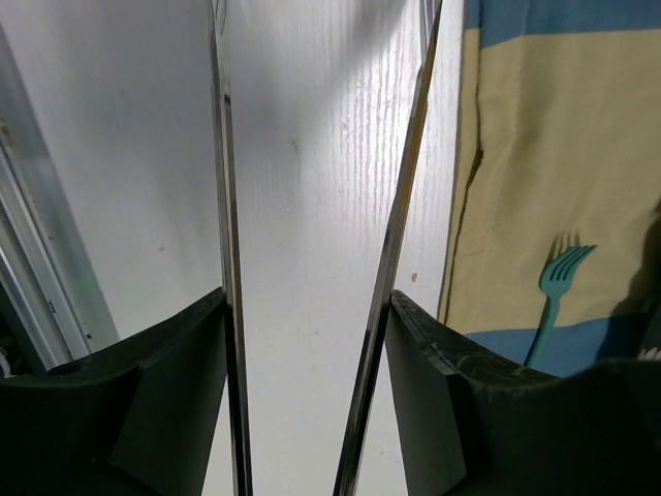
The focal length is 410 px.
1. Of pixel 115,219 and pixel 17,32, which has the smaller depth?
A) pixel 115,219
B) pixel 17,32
B) pixel 17,32
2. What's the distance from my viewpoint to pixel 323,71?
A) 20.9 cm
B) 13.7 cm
A) 20.9 cm
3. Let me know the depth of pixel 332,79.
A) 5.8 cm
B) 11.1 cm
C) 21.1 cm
C) 21.1 cm
